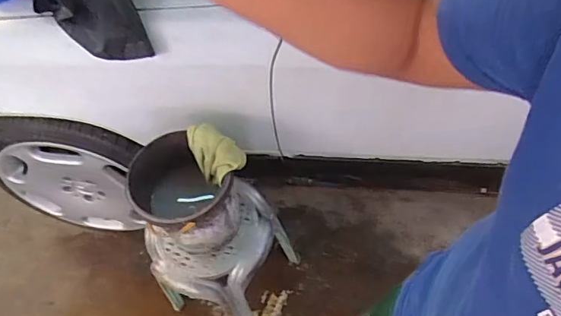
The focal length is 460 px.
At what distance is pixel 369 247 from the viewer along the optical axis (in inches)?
60.68

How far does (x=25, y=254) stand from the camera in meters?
1.589

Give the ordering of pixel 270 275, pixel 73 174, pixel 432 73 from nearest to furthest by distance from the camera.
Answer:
pixel 432 73
pixel 73 174
pixel 270 275

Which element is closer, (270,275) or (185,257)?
(185,257)

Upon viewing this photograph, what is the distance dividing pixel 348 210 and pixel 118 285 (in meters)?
0.801

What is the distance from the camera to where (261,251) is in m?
1.108

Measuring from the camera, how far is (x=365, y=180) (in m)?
1.273

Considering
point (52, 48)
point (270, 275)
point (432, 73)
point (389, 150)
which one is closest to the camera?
point (432, 73)

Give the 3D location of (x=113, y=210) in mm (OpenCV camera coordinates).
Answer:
(-524, 166, 1453)

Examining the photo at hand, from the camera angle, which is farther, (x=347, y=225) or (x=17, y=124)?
(x=347, y=225)

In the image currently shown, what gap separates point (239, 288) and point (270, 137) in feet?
1.238

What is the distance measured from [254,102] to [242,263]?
385 mm

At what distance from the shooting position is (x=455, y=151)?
1095mm

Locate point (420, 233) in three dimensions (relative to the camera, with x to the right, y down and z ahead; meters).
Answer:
(0.473, 0.255, 1.536)

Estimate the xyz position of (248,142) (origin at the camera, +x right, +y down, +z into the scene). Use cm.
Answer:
(-8.2, -4.0, 117.6)

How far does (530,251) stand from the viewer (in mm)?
295

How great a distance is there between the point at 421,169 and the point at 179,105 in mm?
629

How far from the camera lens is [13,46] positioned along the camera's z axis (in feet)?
3.330

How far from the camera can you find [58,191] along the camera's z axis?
4.626ft

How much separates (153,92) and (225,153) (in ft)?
0.778

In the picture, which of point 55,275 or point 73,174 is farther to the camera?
point 55,275

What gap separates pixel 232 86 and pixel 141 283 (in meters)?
0.813

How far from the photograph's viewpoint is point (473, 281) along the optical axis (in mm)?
379
